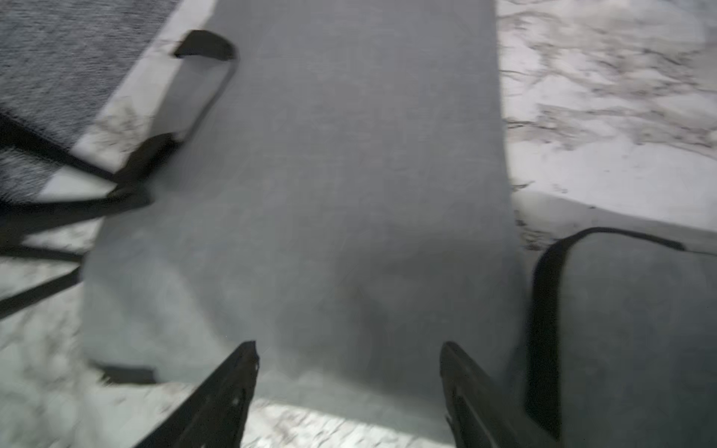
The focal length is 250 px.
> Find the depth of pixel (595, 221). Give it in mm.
Approximately 187 mm
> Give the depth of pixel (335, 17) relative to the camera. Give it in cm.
Approximately 25.1 cm
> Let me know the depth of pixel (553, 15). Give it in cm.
Approximately 25.1 cm
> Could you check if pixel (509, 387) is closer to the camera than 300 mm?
Yes
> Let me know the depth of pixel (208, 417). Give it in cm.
Approximately 6.6 cm
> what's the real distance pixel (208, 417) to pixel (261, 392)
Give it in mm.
Approximately 118 mm
